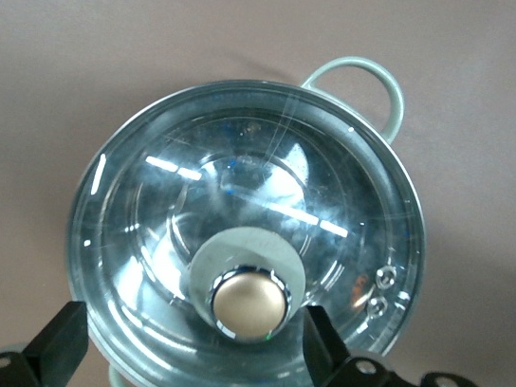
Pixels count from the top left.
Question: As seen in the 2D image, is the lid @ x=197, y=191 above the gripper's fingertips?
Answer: Yes.

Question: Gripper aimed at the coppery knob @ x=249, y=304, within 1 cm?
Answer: No.

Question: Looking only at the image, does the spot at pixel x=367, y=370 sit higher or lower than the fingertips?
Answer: Lower.

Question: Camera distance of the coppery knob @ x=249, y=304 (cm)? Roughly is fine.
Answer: 19

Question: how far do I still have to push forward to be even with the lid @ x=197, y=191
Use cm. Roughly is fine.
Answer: 17

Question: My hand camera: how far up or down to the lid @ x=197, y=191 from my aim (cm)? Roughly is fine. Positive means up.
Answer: +4

